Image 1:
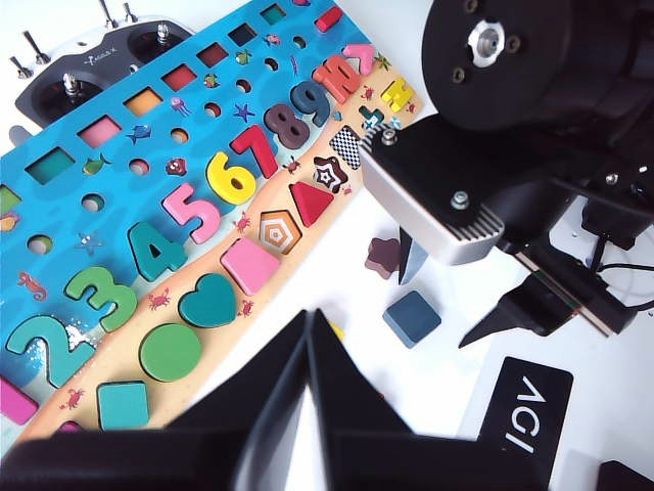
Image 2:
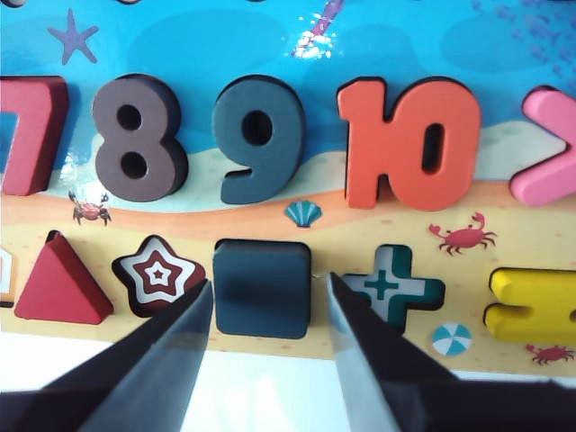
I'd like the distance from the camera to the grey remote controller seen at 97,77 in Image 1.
336 mm
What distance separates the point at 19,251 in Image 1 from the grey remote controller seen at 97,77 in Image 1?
145 mm
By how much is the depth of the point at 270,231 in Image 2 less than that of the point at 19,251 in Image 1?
114 mm
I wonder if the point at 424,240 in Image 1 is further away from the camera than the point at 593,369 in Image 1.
no
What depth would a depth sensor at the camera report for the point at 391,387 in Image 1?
334 mm
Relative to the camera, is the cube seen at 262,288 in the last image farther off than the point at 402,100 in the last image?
yes
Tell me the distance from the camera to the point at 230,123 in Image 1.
352 mm
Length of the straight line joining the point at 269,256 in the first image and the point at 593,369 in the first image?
303 mm
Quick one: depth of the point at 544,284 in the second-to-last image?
238 mm
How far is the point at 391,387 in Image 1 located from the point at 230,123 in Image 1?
229 mm
